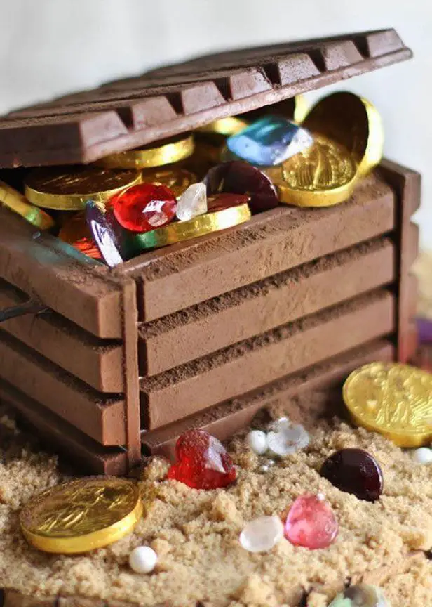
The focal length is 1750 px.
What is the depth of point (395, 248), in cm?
58.0
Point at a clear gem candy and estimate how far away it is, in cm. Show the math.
Position in the image: (269, 141)
Opposite edges: (227, 147), (311, 135)
Size in pixels = sqrt((311 - 227)^2 + (147 - 135)^2) = 85 px
Real size: about 2.7 cm
Depth = focal length * real size / size in pixels = 1750 * 2.7 / 85 = 55.6 cm
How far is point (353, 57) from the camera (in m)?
0.553
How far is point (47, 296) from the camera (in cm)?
52.4
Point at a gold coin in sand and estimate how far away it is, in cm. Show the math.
Position in the image: (81, 514)
Opposite edges: (21, 530), (140, 500)
Size in pixels = sqrt((140 - 21)^2 + (530 - 500)^2) = 123 px
Real size: about 3.5 cm
Depth = focal length * real size / size in pixels = 1750 * 3.5 / 123 = 49.8 cm
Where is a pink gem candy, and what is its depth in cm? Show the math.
Position in the image: (311, 523)
Opposite edges: (300, 495), (321, 547)
Size in pixels = sqrt((321 - 300)^2 + (547 - 495)^2) = 56 px
Real size: about 1.6 cm
Depth = focal length * real size / size in pixels = 1750 * 1.6 / 56 = 50.0 cm
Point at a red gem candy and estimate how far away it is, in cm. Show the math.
Position in the image: (202, 461)
Opposite edges: (176, 444), (231, 482)
Size in pixels = sqrt((231 - 176)^2 + (482 - 444)^2) = 67 px
Real size: about 2.0 cm
Depth = focal length * real size / size in pixels = 1750 * 2.0 / 67 = 52.2 cm
